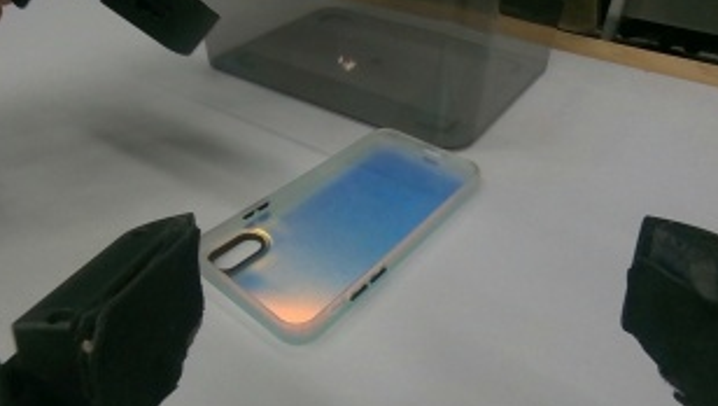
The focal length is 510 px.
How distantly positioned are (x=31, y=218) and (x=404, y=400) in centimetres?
21.4

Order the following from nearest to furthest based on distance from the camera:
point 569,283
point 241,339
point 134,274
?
point 134,274, point 241,339, point 569,283

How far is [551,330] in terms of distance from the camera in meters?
0.207

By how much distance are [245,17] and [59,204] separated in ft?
0.549

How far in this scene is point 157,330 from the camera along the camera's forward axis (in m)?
0.072

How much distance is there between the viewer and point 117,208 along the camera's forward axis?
268mm

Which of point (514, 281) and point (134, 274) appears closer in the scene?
point (134, 274)

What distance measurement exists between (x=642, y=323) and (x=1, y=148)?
358 mm

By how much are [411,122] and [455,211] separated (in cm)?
6.9

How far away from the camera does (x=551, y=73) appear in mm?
387

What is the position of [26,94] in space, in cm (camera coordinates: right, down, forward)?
(-24.0, -7.8, 36.6)

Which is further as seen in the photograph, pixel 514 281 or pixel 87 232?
pixel 87 232

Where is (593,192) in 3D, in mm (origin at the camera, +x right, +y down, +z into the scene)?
(128, -6, 276)

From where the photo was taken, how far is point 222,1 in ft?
1.144

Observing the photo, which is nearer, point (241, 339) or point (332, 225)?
point (241, 339)

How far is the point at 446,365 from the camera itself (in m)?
0.195

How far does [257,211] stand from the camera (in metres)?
0.264

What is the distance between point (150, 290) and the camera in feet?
0.231

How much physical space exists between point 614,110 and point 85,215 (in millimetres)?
334

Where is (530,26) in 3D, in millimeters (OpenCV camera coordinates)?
(108, -110, 319)

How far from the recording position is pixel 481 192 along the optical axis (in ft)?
0.906

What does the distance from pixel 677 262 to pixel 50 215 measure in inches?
11.11

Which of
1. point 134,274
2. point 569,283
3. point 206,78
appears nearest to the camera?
point 134,274
